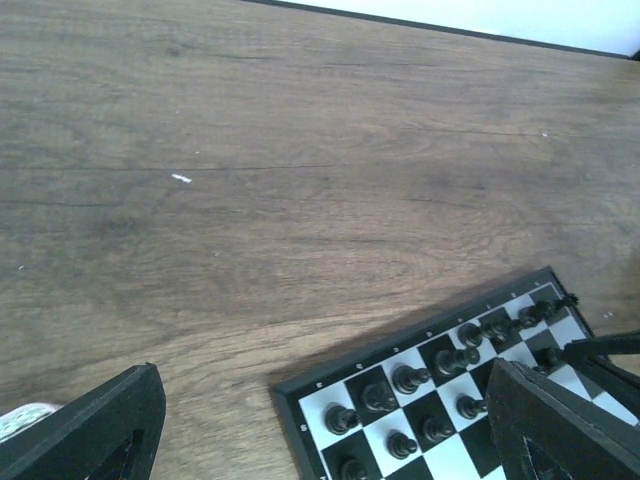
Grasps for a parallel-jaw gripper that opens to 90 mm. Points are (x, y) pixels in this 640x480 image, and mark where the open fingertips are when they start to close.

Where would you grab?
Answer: [[442, 334], [467, 385]]

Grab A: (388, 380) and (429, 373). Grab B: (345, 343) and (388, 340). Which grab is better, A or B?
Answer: A

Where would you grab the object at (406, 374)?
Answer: [[400, 349], [415, 412]]

